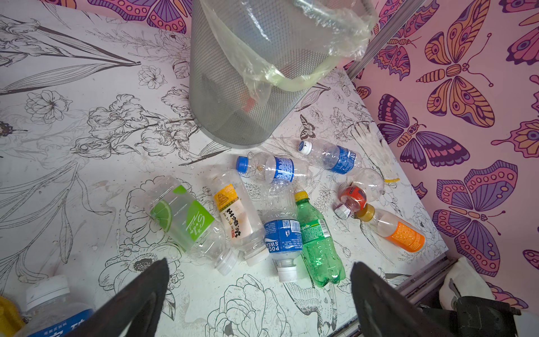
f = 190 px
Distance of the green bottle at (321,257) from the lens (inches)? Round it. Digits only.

13

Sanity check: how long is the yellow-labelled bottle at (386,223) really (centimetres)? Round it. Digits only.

16

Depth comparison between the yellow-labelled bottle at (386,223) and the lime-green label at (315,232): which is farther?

yellow-labelled bottle

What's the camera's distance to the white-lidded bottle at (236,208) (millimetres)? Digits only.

310

